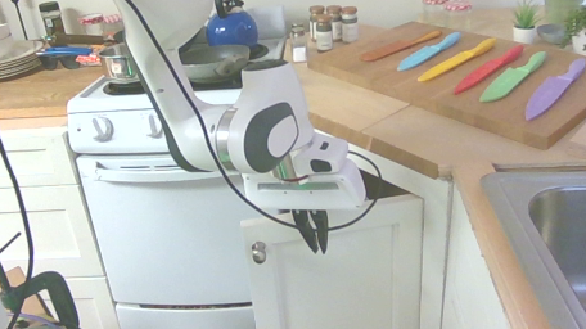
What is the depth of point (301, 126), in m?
0.751
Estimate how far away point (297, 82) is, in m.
0.742
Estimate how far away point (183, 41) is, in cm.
58.8
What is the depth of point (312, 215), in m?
0.827
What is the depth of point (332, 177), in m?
0.772
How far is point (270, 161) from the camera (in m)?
0.668
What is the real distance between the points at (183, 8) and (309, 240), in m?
0.486
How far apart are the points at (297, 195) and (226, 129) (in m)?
0.211
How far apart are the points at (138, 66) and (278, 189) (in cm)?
31.1
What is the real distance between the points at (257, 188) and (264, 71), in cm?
22.7
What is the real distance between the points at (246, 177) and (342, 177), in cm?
17.0
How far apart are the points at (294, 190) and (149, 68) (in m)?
0.314
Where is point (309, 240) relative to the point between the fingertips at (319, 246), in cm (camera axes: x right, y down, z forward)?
-1.8, -1.2, -1.1
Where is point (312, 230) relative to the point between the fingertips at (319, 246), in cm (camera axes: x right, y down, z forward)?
-1.1, -2.8, -0.6
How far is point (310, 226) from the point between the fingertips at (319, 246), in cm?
4.3
